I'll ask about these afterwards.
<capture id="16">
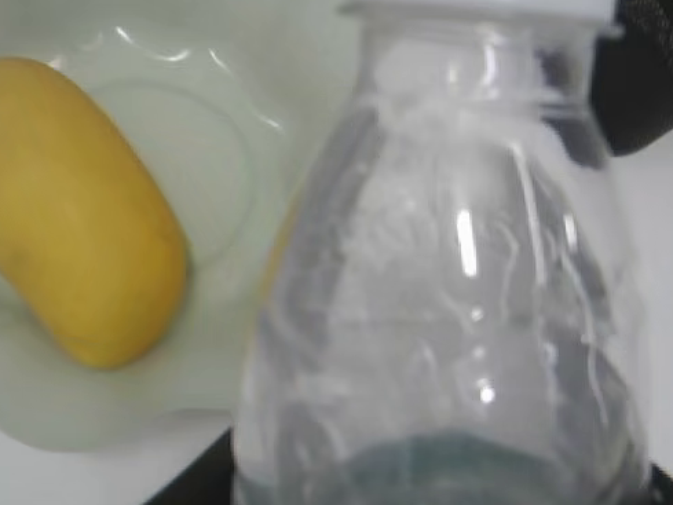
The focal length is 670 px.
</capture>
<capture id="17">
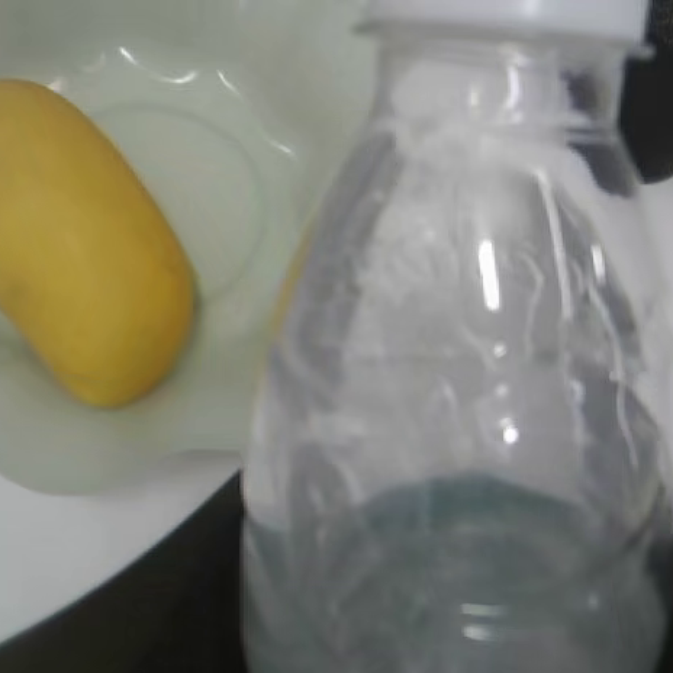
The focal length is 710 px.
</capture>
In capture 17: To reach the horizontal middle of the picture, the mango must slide right.
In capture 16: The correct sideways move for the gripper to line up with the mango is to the left.
